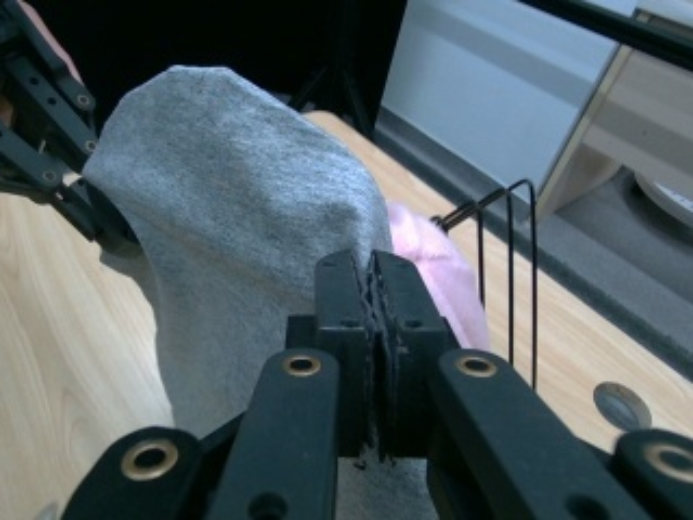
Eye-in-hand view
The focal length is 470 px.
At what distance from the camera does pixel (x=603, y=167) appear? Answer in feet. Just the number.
6
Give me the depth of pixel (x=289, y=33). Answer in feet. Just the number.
5
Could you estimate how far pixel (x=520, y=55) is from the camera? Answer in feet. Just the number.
5
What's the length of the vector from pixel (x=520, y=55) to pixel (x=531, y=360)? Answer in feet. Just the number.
4
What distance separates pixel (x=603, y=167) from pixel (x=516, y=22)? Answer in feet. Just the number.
2
